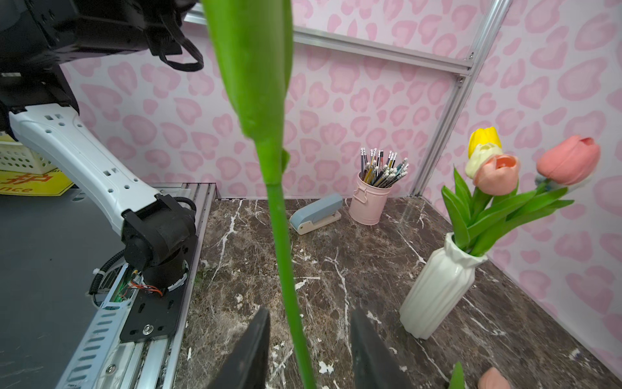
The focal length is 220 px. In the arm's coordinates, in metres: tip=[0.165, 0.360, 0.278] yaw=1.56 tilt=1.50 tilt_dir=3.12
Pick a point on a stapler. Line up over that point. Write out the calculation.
Stapler: at (316, 212)
Where the gripper would land: below the picture
Gap right in the picture ≈ 0.042 m
Gap up in the picture ≈ 0.381 m
Picture right, in the arm's axes = (cos(yaw), sin(yaw)) = (cos(1.56), sin(1.56)) = (0.011, 1.000)
Picture up, in the arm's axes = (-sin(yaw), cos(yaw)) = (-1.000, 0.011)
Move = gap right × picture right + gap up × picture up = 0.042 × (0.011, 1.000) + 0.381 × (-1.000, 0.011) = (-0.381, 0.046) m
New position = tip + move = (0.165, 0.360) + (-0.381, 0.046) = (-0.216, 0.406) m
Length of the move = √((-0.381)² + 0.046²) = 0.384 m
Lined up before moving (within 0.02 m)? 0.384 ≥ 0.02, so no
